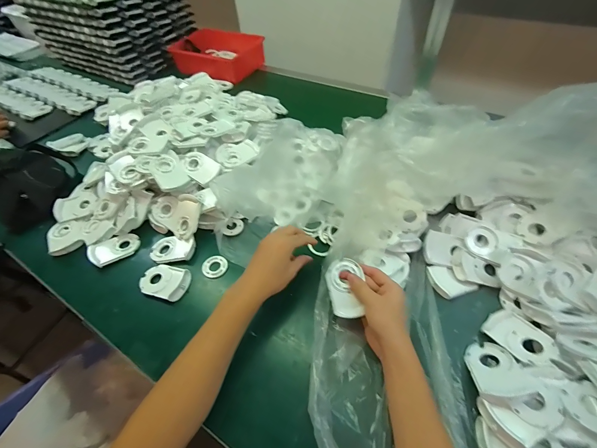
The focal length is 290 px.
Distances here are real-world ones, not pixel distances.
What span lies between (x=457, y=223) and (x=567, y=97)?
228mm

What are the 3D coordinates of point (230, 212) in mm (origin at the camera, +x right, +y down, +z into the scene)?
(-130, -22, 554)

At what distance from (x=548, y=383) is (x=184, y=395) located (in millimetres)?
432

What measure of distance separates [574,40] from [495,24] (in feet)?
1.42

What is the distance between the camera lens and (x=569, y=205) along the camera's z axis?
46.4cm

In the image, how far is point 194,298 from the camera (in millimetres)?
494

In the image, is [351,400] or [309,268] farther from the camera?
[309,268]

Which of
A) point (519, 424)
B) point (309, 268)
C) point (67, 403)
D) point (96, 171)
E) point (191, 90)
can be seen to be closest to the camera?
point (519, 424)

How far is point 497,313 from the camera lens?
1.419 ft

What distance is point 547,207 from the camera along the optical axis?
0.49 meters

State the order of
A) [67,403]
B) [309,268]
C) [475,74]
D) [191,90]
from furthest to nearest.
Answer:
[475,74] → [67,403] → [191,90] → [309,268]

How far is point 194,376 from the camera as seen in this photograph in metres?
0.34

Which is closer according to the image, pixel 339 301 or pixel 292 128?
pixel 339 301

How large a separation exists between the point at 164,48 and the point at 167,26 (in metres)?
0.10

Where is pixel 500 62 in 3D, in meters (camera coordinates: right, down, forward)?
(1.348, -1.081, 1.943)

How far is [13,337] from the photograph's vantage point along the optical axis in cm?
130.7

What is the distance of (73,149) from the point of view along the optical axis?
2.631 feet

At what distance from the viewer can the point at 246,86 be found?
112.3cm

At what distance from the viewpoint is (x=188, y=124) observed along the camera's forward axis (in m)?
0.67

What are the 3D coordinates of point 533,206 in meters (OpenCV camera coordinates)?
(0.409, -0.030, 0.507)

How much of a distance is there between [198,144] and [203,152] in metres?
0.02

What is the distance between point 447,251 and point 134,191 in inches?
24.33

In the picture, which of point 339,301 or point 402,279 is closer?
point 339,301
